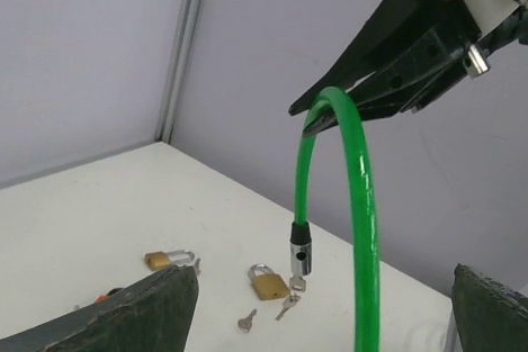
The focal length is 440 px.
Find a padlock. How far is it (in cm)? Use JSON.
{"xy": [269, 285], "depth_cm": 67.4}
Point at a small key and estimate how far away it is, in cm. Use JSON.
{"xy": [247, 323], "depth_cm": 60.6}
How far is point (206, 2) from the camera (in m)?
0.866
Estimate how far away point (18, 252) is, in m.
0.566
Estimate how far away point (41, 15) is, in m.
0.620
